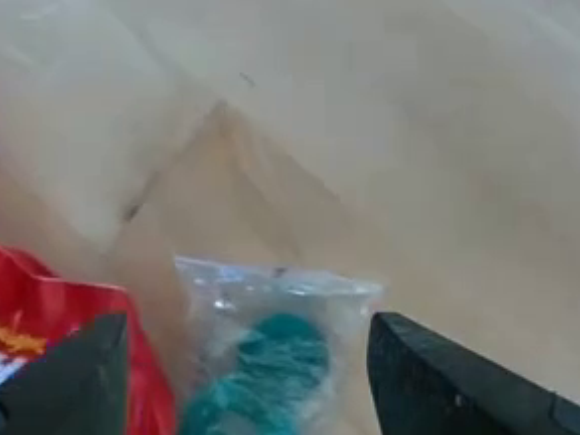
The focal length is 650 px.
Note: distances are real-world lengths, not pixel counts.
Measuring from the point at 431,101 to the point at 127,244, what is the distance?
0.224 feet

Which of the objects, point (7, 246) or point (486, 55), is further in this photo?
point (7, 246)

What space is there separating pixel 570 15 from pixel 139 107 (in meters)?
0.08

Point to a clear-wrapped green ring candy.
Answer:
[248,407]

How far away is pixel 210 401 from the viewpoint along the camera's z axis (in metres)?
0.13

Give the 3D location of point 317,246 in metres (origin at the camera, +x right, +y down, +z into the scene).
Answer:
(0.005, 0.006, 0.131)

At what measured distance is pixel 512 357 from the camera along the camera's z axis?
0.412ft

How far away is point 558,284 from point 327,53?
0.194ft

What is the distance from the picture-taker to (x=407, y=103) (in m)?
0.12

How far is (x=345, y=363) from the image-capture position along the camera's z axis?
132mm

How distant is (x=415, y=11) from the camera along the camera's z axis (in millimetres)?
122

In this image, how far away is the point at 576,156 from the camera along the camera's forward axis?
11.9 centimetres

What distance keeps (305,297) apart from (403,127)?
0.124 feet

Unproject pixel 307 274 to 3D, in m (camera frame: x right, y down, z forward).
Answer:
(0.003, 0.011, 0.132)

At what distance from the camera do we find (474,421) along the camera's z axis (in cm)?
7.9

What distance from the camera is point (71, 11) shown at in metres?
0.14

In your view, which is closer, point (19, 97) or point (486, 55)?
point (486, 55)
